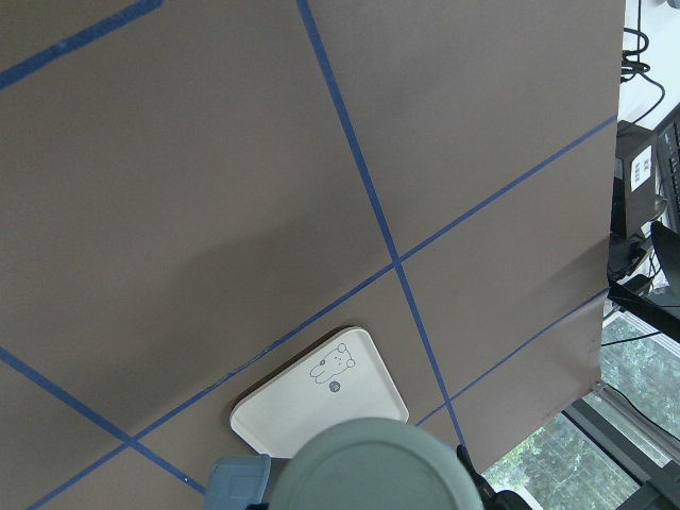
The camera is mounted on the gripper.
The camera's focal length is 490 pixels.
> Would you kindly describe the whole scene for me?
A brownish-grey surface crossed by dark blue lines fills most of the view, seen at a tilt. Near the bottom are a pale, rounded rectangular item with a cartoon animal drawn on it and a smooth, pale green object with a rounded top. Black equipment and cables sit along the right side, with a speckled grey floor beyond.
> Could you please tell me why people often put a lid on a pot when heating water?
A lid keeps heat and steam in, so the water boils sooner.
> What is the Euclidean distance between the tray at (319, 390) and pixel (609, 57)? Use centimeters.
roughly 59.8 cm
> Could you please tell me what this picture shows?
It shows a brownish-grey surface marked with blue lines, with a pale tray-like item and a rounded, pale green object near the bottom.
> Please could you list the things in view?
Lined surface, pale tray-like item, rounded green object, black equipment, cables, speckled floor.
